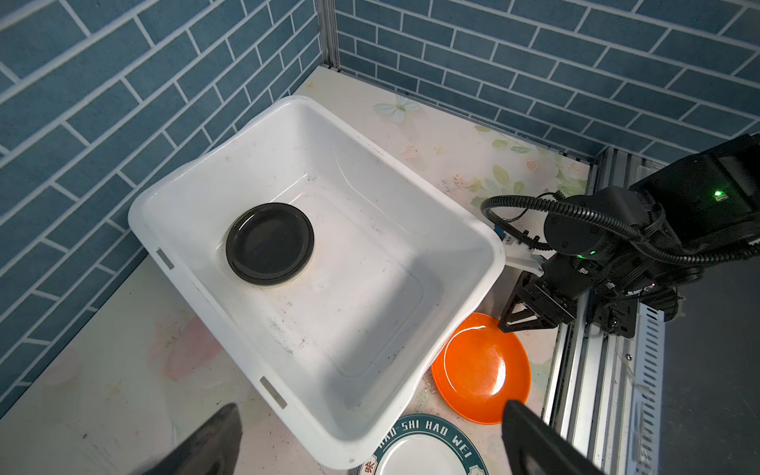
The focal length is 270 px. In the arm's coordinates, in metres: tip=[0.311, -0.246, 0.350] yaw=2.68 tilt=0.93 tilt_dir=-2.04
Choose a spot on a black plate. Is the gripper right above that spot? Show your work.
Black plate: at (270, 238)
Going straight down, the gripper lands at: (364, 405)
Gap right in the image ≈ -0.170 m
Gap up in the image ≈ 0.249 m
Image right, in the arm's axes = (cos(yaw), sin(yaw)) = (cos(2.68), sin(2.68)) = (-0.895, 0.445)
Image up, in the arm's axes = (-sin(yaw), cos(yaw)) = (-0.445, -0.895)
Move = gap right · image right + gap up · image up = -0.170 · (-0.895, 0.445) + 0.249 · (-0.445, -0.895) = (0.041, -0.299) m
Goal = tip + move = (0.311, -0.246) + (0.041, -0.299) = (0.352, -0.545) m
Distance to move = √(0.041² + (-0.299)²) = 0.302 m
Lined up (within 0.02 m)? 0.302 ≥ 0.02, so no
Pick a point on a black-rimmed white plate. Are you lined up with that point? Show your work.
Black-rimmed white plate: at (423, 447)
Going straight down, the gripper lands at: (364, 405)
Gap right in the image ≈ 0.082 m
Gap up in the image ≈ -0.050 m
Image right, in the arm's axes = (cos(yaw), sin(yaw)) = (cos(2.68), sin(2.68)) = (-0.895, 0.445)
Image up, in the arm's axes = (-sin(yaw), cos(yaw)) = (-0.445, -0.895)
Move = gap right · image right + gap up · image up = 0.082 · (-0.895, 0.445) + (-0.050) · (-0.445, -0.895) = (-0.051, 0.081) m
Goal = tip + move = (0.311, -0.246) + (-0.051, 0.081) = (0.260, -0.165) m
Distance to move = √((-0.051)² + 0.081²) = 0.096 m
Lined up (within 0.02 m)? 0.096 ≥ 0.02, so no
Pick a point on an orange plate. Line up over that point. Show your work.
Orange plate: at (481, 367)
Going straight down, the gripper lands at: (364, 405)
Gap right in the image ≈ 0.184 m
Gap up in the image ≈ 0.048 m
Image right, in the arm's axes = (cos(yaw), sin(yaw)) = (cos(2.68), sin(2.68)) = (-0.895, 0.445)
Image up, in the arm's axes = (-sin(yaw), cos(yaw)) = (-0.445, -0.895)
Move = gap right · image right + gap up · image up = 0.184 · (-0.895, 0.445) + 0.048 · (-0.445, -0.895) = (-0.186, 0.039) m
Goal = tip + move = (0.311, -0.246) + (-0.186, 0.039) = (0.125, -0.207) m
Distance to move = √((-0.186)² + 0.039²) = 0.190 m
Already lined up (within 0.02 m)? 0.190 ≥ 0.02, so no
